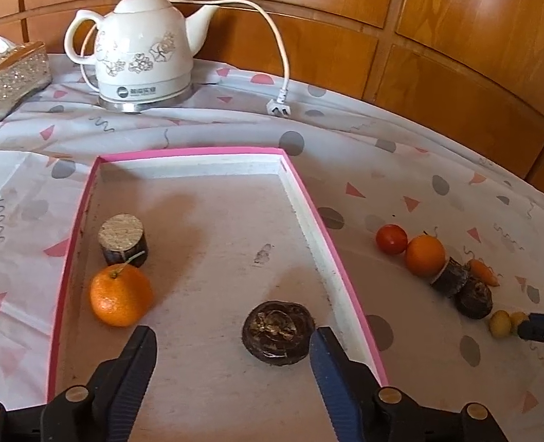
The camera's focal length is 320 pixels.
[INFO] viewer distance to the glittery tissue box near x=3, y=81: 34.8 cm
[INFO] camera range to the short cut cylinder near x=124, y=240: 20.2 cm
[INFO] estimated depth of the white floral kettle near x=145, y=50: 35.0 cm
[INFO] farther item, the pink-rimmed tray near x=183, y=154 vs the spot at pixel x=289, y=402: The pink-rimmed tray near x=183, y=154
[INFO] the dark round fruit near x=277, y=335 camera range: 17.6 cm
